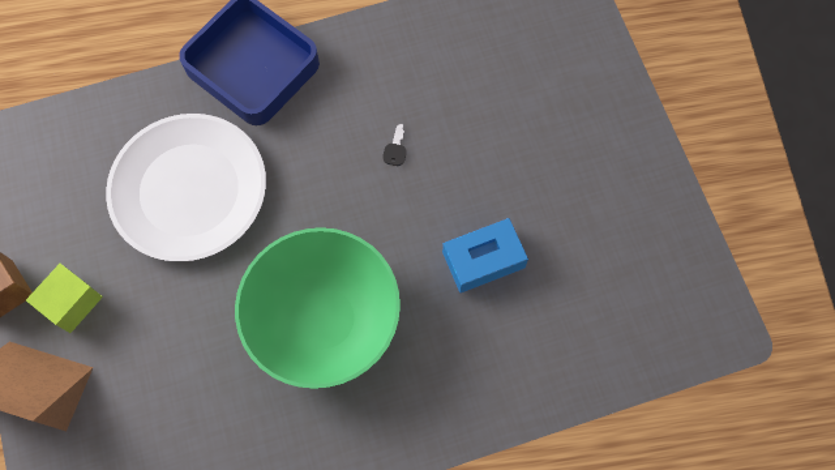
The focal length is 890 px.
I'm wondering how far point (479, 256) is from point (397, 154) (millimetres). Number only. 123
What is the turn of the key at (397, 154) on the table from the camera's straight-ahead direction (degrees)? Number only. 14
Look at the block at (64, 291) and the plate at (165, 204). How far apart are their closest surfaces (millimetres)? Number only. 47
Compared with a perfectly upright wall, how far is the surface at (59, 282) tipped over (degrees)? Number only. 90
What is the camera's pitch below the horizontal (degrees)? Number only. 71
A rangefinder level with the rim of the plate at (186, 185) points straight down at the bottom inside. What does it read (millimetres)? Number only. 10
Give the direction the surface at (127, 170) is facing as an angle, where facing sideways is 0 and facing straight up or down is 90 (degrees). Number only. 66
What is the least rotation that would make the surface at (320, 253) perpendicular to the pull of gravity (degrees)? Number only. 54
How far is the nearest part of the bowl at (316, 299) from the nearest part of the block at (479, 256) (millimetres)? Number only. 53
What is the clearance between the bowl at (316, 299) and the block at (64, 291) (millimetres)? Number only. 126
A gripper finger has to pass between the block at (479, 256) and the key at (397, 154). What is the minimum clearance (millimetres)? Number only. 89
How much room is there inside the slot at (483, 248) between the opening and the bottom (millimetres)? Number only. 8
